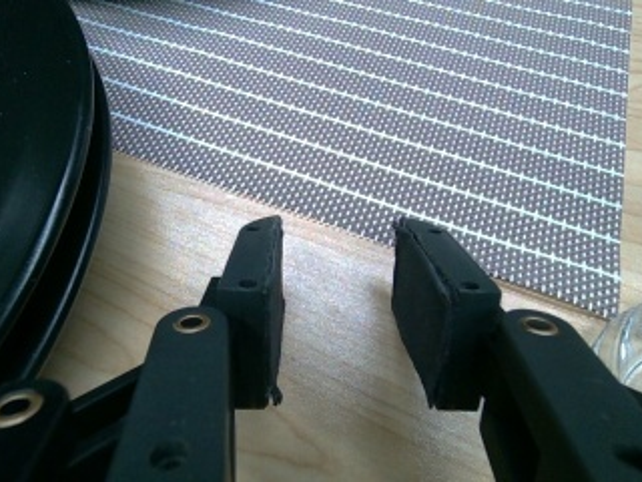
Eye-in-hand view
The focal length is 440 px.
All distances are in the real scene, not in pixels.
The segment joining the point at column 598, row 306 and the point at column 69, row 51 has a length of 14.5 centimetres.
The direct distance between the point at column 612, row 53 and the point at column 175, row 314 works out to 18.4 centimetres.
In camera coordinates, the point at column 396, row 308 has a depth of 11.0 centimetres.
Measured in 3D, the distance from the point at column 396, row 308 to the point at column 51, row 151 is 8.6 centimetres.
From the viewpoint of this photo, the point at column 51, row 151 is 8.9 centimetres away.
